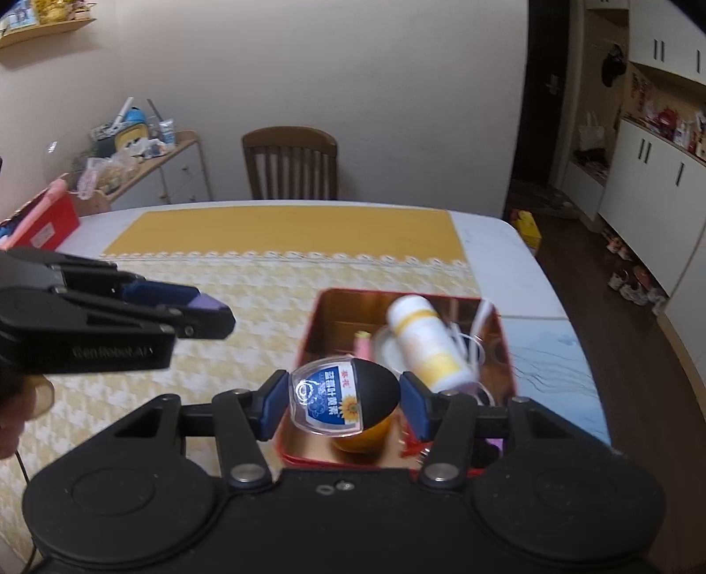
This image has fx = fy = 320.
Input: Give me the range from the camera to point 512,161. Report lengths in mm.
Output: About 1123 millimetres from the camera.
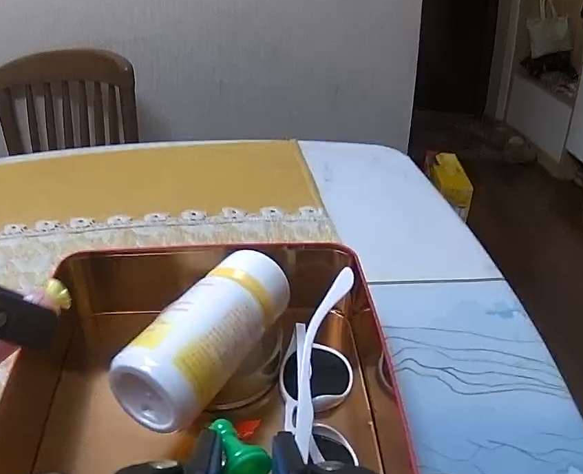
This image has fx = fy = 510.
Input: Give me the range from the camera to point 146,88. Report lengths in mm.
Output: About 1219 millimetres from the camera.
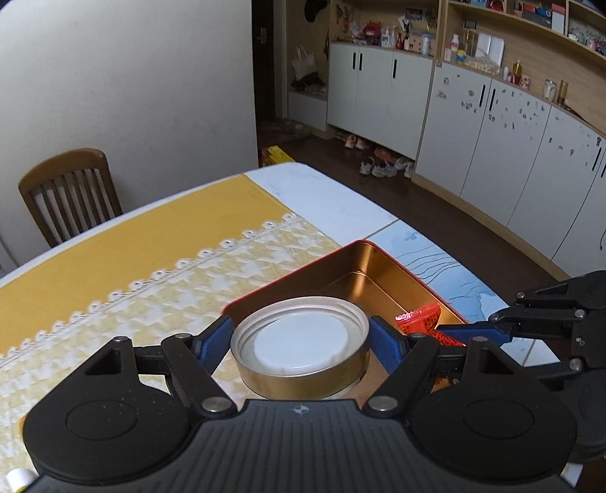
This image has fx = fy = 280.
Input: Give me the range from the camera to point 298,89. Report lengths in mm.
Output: About 2615 millimetres from the camera.
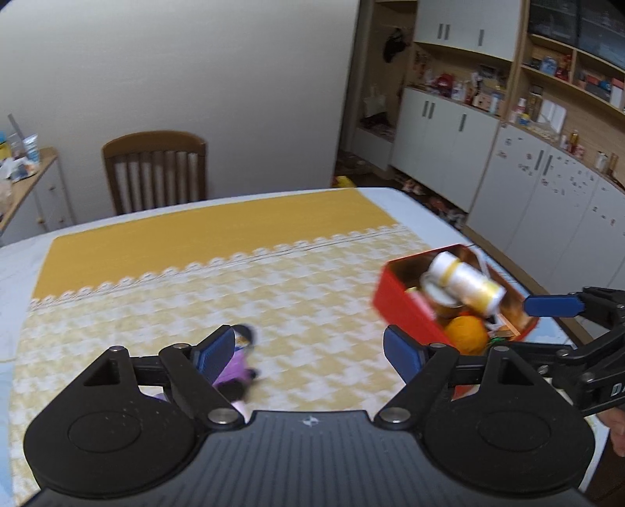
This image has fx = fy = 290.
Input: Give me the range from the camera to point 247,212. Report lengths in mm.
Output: About 534 millimetres from the camera.
